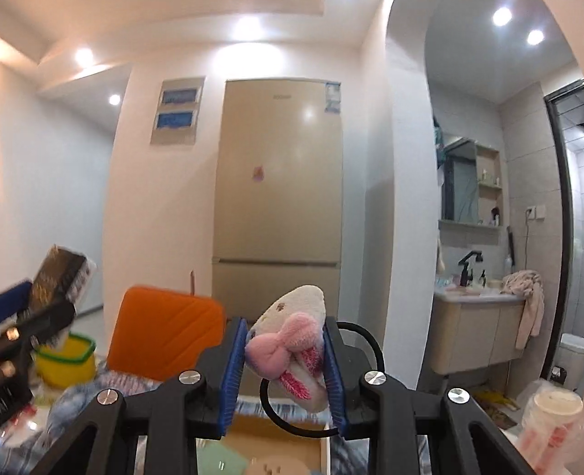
(1) Give an estimate of the distance between the pink bow located at (290, 345) and the yellow tub located at (64, 359).
Solution: About 0.51 m.
(2) Give an estimate of the distance between the orange cushion located at (164, 332) and the tissue pack located at (59, 277).
Solution: About 0.56 m.
(3) Give an estimate of the distance between the surface at (55, 138) and the surface at (281, 241).
Solution: About 2.82 m.
(4) Give an estimate of the distance between the surface at (180, 236) and the surface at (480, 94).
Solution: About 2.47 m.
(5) Give an estimate of the distance between the surface at (123, 155) and the surface at (89, 146).
Solution: About 1.78 m.
(6) How far does the orange cushion located at (164, 332) lie from the point of view of this shot?
Solution: About 0.62 m.
(7) Need to know if the pink bow located at (290, 345) is further from the camera than the surface at (55, 138). Write 1 for yes and 0 for no.
Solution: 0
(8) What distance separates the tissue pack located at (59, 277) from the camera?
Solution: About 0.13 m.
